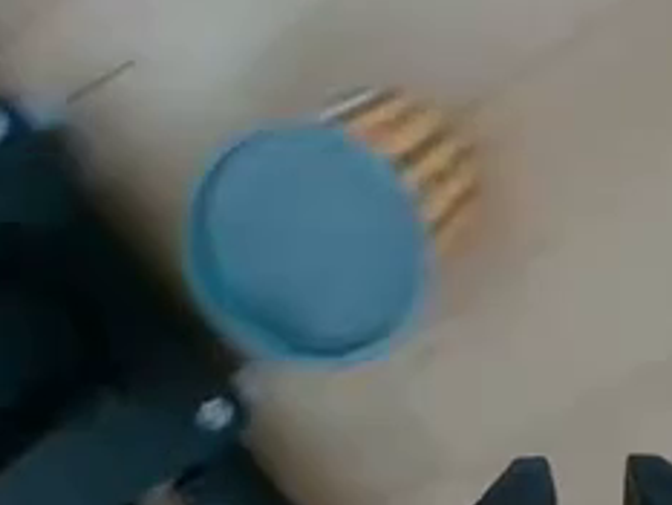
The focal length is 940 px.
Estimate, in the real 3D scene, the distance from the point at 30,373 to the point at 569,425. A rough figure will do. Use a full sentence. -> Going straight from the point at 30,373 to the point at 569,425 covers 17cm.
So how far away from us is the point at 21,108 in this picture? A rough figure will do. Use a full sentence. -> The scene depth at the point at 21,108 is 30cm.
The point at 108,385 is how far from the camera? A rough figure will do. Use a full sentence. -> The depth of the point at 108,385 is 31cm.
